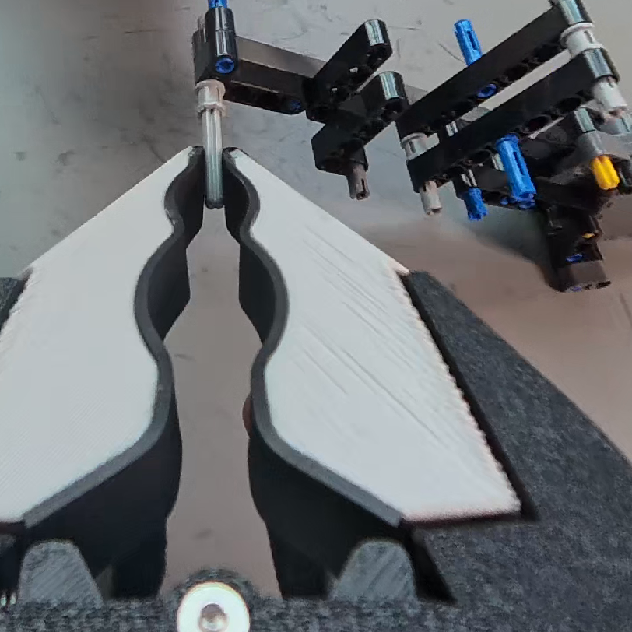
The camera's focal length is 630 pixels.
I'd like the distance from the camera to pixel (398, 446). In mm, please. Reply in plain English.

The camera is separated from pixel (398, 446) by 76 mm.

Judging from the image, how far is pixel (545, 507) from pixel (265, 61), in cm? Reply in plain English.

Going straight from pixel (545, 507) to pixel (265, 61) covers 12.2 cm.

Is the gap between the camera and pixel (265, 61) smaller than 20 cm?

Yes.

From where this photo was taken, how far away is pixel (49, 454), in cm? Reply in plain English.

The z-distance from the camera to pixel (49, 454) is 6.9 cm.

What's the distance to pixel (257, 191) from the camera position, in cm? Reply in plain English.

The z-distance from the camera to pixel (257, 191) is 11.5 cm.

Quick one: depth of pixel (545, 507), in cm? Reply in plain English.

From where the picture was taken, pixel (545, 507) is about 7.3 cm away.

